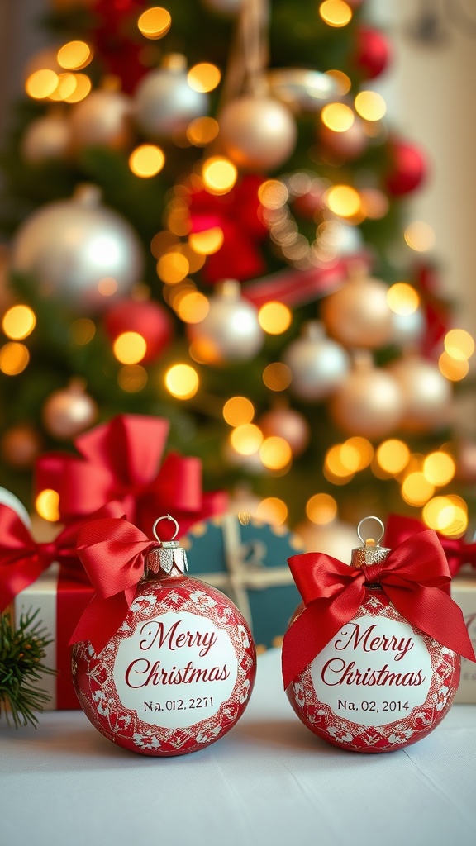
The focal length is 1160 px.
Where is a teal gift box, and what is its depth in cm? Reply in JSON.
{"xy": [248, 570], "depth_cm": 63.6}
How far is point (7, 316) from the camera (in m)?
0.897
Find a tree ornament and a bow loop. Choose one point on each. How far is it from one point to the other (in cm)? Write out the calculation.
Tree ornament: at (158, 646), depth: about 48.9 cm
Bow loop: at (110, 574), depth: about 49.6 cm
Gap in the image plane: about 3.6 cm
Depth gap = 49.6 - 48.9 = 0.7 cm
Straight-line distance = sqrt(gap in the image plane^2 + depth gap^2) = sqrt(3.6^2 + 0.7^2) = 3.7 cm
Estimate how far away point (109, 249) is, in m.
0.889
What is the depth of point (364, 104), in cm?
102.1
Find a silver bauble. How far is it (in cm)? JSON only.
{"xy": [78, 251], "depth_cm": 87.6}
